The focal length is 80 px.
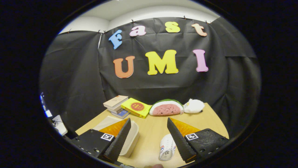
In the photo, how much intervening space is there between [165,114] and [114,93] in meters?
0.875

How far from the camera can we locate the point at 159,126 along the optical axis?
468 mm

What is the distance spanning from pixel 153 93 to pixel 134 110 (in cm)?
37.7

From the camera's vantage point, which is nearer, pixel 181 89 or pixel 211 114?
pixel 211 114

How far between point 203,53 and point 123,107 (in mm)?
1122

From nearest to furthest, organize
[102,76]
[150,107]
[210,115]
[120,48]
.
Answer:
[210,115], [150,107], [120,48], [102,76]

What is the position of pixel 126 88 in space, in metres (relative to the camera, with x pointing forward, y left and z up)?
(1.008, 0.339, -0.047)

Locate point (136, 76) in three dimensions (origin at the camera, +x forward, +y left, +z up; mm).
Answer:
(950, 185, 132)

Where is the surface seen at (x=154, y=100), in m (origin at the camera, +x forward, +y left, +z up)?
(0.947, -0.045, -0.221)

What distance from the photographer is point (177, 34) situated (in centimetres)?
69.5

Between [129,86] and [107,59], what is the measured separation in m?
0.626

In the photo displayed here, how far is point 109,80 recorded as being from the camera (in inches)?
40.53

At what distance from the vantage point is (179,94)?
0.867 meters

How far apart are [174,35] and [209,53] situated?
1.688ft

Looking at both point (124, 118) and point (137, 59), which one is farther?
point (137, 59)

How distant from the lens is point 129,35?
0.851 meters

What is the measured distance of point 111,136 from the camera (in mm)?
63

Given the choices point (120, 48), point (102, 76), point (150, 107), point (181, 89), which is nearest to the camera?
point (150, 107)

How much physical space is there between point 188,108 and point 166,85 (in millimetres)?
419

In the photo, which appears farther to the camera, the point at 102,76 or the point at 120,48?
the point at 102,76

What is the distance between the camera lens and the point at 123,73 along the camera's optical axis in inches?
39.21

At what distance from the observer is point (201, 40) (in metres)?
0.617

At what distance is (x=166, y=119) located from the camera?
0.540 metres
